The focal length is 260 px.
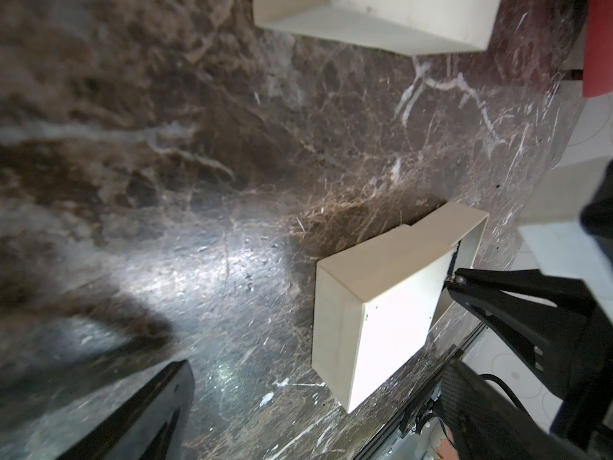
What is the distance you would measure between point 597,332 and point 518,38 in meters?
0.196

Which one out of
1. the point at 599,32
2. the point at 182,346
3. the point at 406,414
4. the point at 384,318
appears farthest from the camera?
the point at 406,414

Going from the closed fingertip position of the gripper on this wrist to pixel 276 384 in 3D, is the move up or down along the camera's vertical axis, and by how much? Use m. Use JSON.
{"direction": "down", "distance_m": 0.037}

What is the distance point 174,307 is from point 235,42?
8.6cm

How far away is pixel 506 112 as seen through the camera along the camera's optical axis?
224 millimetres

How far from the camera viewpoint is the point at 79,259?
0.243 ft

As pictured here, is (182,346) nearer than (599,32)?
Yes

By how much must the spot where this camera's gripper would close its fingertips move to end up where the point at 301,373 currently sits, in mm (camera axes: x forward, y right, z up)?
(74, -6, -38)

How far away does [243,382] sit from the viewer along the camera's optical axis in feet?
0.446

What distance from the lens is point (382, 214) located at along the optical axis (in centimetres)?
16.1

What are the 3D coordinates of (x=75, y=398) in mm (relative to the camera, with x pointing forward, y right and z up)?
(87, -76, -52)

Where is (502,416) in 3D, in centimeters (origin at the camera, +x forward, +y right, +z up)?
(6.5, 5.1, -4.6)

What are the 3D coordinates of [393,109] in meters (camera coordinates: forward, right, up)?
(0.131, 0.045, 0.058)

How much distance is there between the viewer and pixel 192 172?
3.29 inches

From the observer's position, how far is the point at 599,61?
10.22 inches

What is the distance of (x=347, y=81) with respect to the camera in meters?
0.107

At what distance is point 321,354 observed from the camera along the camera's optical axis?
6.13 inches

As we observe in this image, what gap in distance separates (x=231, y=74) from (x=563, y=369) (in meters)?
0.193

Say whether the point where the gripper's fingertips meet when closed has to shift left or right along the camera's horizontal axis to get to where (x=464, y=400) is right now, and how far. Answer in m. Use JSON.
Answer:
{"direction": "right", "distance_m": 0.047}

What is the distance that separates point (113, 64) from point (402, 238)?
15.0 centimetres

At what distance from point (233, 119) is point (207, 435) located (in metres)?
0.144

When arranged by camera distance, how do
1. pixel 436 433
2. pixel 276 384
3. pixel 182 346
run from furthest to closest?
pixel 436 433, pixel 276 384, pixel 182 346

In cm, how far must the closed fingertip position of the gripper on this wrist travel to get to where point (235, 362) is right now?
5.0

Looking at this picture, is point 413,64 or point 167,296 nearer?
point 167,296

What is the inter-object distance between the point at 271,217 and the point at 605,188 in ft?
0.369

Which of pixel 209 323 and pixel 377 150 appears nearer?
pixel 209 323

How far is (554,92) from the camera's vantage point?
0.295m
